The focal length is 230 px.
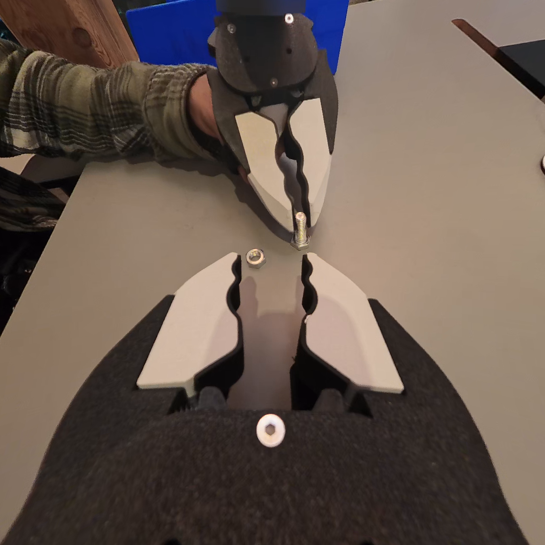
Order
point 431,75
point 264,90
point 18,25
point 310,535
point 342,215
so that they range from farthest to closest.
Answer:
point 18,25
point 431,75
point 342,215
point 264,90
point 310,535

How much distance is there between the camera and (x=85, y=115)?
0.27 metres

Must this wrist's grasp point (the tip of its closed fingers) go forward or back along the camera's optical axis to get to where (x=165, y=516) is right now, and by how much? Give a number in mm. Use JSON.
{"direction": "back", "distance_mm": 105}

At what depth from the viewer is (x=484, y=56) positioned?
32.7 cm

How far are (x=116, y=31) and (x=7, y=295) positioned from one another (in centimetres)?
70.5

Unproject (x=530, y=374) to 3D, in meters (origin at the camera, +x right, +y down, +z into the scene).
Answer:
(0.167, 0.066, 0.148)

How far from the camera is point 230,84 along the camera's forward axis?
15.8cm

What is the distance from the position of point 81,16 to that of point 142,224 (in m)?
0.60

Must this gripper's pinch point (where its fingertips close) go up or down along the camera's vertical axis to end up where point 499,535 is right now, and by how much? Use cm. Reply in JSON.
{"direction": "down", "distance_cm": 5.5}

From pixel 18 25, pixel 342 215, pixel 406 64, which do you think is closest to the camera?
pixel 342 215

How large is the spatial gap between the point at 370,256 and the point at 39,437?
28.8 centimetres

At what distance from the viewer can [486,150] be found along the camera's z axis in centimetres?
24.3

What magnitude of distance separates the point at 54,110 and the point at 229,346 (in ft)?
1.26

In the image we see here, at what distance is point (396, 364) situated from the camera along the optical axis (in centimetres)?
6.8

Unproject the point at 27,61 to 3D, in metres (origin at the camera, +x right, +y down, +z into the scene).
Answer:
(-0.276, -0.238, 0.258)

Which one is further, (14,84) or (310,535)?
(14,84)

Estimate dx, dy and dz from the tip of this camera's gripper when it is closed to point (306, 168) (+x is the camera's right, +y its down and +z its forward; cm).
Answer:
(2.6, -7.0, 3.1)

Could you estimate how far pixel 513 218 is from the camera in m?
0.20

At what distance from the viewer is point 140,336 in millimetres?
74

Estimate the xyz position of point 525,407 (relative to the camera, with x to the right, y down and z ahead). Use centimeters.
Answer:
(15.5, 8.3, 14.0)

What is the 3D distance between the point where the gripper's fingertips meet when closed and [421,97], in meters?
0.34

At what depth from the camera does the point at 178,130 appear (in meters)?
0.25

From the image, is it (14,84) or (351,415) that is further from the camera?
(14,84)

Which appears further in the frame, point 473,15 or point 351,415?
point 473,15

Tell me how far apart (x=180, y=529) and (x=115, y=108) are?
34.8 centimetres

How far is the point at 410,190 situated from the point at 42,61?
1.405ft

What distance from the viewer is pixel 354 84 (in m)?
0.33
